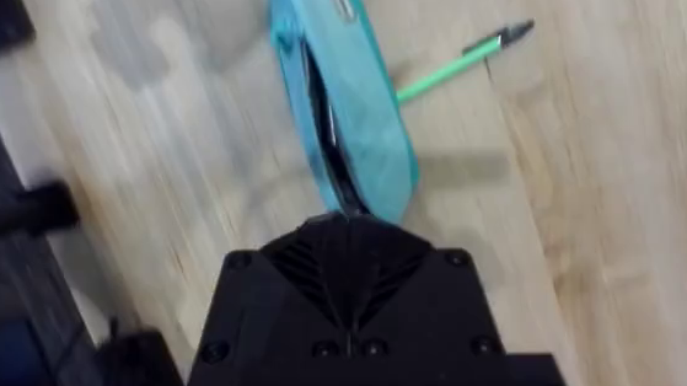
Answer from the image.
farther of point column 176, row 133 and the dark slit @ column 320, row 113 - Point column 176, row 133
camera-to-point column 390, row 159 distance - 0.35 m
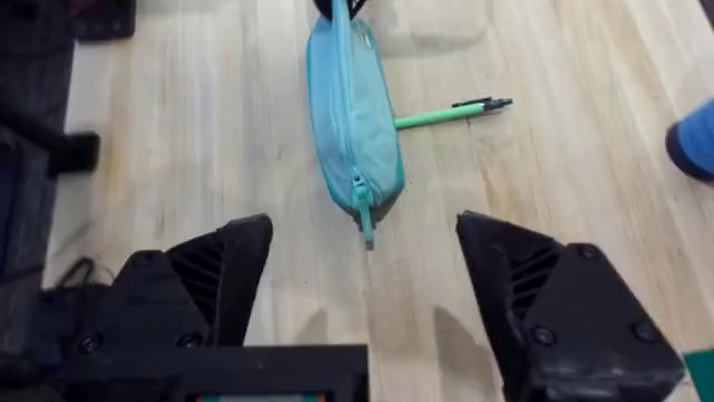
farther of the pen @ column 452, row 112 and point column 383, row 332 - The pen @ column 452, row 112
camera-to-point column 420, row 112 distance - 0.46 m
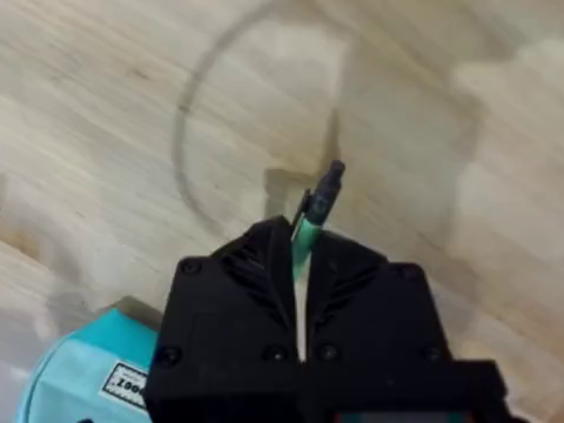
farther of point column 26, row 276 and point column 294, row 87 - Point column 26, row 276
camera-to-bag @ column 94, row 367 distance - 0.26 m
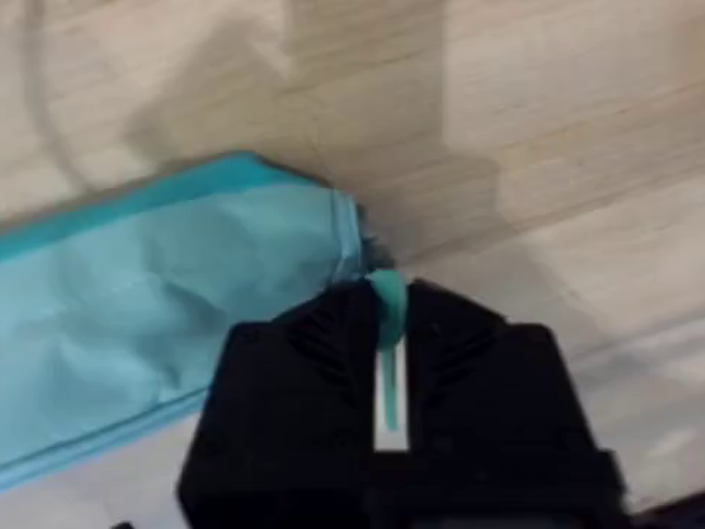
farther of point column 460, row 207 and the bag @ column 118, row 337 - Point column 460, row 207
camera-to-point column 664, row 144 distance - 0.23 m
